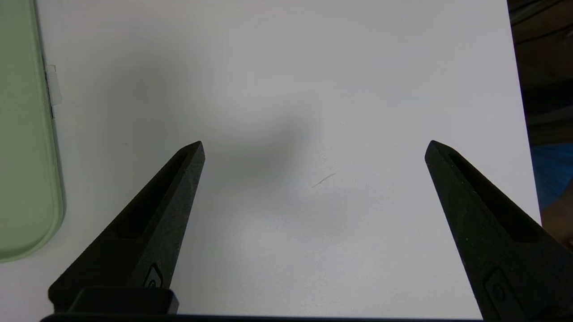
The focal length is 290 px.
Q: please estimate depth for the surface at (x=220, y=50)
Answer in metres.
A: About 0.239 meters.
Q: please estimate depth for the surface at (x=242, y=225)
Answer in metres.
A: About 0.234 meters.
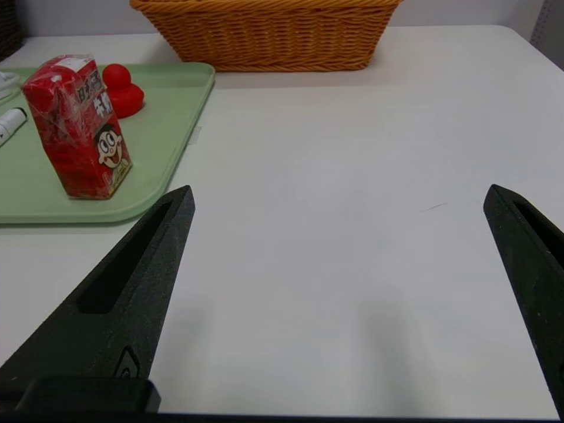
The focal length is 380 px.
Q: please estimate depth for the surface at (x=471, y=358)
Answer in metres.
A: About 0.181 meters.
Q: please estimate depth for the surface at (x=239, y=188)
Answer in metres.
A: About 0.293 meters.
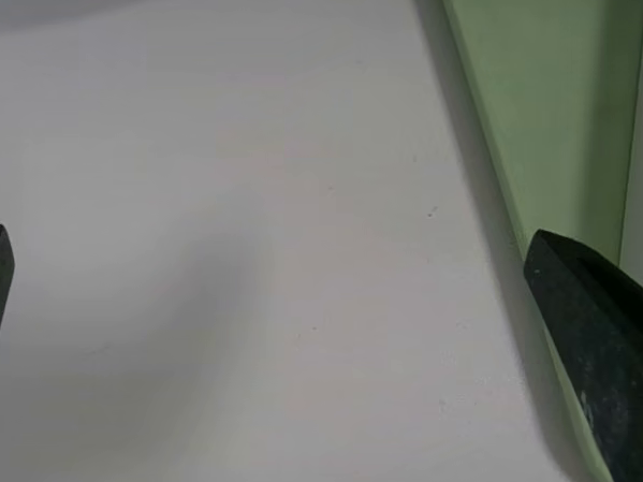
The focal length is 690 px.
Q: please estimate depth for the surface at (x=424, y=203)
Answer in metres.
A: About 0.251 meters.
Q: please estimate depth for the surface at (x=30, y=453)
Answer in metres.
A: About 0.219 meters.
